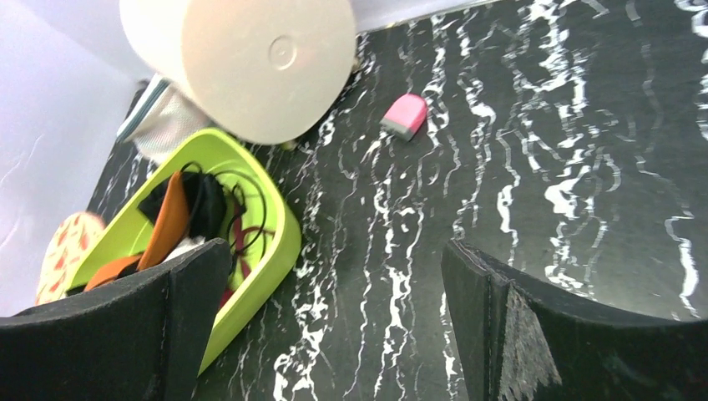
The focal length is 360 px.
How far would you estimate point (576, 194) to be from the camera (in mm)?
352

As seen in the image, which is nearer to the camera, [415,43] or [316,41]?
[316,41]

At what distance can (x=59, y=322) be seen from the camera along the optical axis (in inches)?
2.41

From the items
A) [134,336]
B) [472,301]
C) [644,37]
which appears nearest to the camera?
[134,336]

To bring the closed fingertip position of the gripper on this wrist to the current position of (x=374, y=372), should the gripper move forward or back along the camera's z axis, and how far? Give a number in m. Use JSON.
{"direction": "forward", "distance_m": 0.225}

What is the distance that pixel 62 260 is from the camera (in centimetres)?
61.5

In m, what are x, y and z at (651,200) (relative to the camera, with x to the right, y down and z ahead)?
(0.269, -0.004, 0.323)

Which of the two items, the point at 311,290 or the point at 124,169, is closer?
the point at 311,290

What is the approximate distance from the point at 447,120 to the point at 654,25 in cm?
23.0

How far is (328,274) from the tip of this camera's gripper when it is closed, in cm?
30.0

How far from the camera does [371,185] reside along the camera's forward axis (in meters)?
0.461

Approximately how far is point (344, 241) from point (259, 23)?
0.863 ft

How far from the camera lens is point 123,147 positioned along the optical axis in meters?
0.775

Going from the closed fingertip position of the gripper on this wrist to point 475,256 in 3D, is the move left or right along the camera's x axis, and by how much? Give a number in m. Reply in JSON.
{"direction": "right", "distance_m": 0.048}

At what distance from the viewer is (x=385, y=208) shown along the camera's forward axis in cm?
43.9

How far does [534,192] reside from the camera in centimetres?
37.1

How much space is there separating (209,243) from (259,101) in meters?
0.345

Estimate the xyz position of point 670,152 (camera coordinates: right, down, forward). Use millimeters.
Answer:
(292, -48, 330)

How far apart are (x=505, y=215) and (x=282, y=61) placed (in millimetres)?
309

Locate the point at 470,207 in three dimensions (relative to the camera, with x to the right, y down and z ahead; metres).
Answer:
(0.126, 0.004, 0.394)

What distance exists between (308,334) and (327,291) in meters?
0.053

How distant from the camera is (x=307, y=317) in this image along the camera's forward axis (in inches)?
16.94

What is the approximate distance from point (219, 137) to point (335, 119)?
0.540 feet

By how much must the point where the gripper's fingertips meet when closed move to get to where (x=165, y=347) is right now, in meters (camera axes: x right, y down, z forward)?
(-0.041, 0.021, -0.055)

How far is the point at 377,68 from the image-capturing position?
0.532m

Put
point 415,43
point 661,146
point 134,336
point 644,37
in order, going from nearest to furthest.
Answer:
point 134,336
point 661,146
point 644,37
point 415,43

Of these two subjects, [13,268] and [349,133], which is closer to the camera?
[349,133]
